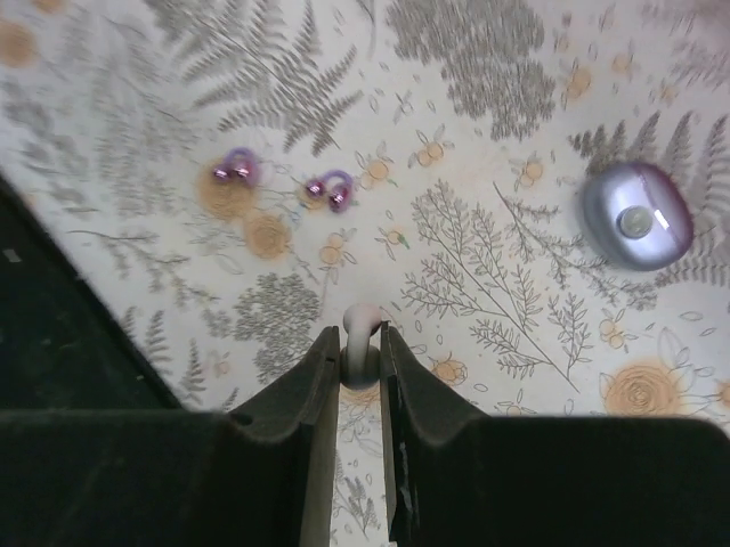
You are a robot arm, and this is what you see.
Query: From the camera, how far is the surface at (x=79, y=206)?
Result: 11.7 in
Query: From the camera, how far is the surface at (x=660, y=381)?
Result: 10.6 in
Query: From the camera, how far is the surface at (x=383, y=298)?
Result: 11.1 in
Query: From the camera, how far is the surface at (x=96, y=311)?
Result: 11.9 in
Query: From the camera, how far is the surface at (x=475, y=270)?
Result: 10.9 in
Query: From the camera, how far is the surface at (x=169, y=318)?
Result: 11.6 in
